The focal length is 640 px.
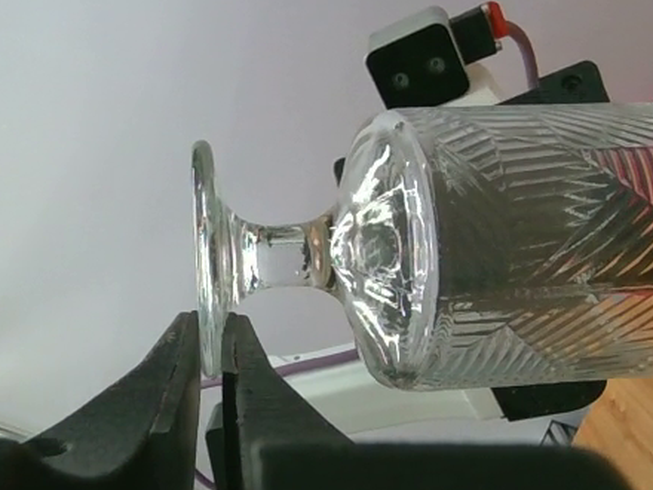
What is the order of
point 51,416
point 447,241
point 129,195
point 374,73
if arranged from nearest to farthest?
point 447,241
point 374,73
point 129,195
point 51,416

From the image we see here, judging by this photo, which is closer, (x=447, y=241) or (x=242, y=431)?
(x=242, y=431)

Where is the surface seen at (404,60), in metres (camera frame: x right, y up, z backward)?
(0.036, 0.089, -0.314)

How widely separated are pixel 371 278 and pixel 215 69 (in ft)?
2.288

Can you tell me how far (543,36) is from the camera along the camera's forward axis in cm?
76.6

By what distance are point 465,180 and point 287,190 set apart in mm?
696

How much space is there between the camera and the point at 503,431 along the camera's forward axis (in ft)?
2.982

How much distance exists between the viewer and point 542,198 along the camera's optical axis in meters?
0.137

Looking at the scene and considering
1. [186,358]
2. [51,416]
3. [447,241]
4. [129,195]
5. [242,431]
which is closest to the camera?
[242,431]

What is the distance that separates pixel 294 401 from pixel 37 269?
0.875 m

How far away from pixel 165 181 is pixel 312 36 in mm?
263

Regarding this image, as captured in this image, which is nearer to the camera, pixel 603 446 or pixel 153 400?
pixel 153 400

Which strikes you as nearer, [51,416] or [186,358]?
[186,358]

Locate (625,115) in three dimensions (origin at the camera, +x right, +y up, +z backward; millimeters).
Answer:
(67, 30, -155)

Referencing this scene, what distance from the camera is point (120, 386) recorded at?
0.094m

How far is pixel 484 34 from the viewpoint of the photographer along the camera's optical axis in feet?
1.009

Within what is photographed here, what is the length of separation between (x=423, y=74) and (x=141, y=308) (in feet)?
2.168

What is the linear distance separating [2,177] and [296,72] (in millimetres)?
428

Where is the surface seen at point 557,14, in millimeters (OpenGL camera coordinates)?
(257, 261, -759)

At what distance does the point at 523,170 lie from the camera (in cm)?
13.9

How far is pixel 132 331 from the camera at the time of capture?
88.8 cm

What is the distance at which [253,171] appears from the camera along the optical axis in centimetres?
82.0

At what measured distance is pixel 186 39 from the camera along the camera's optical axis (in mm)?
776
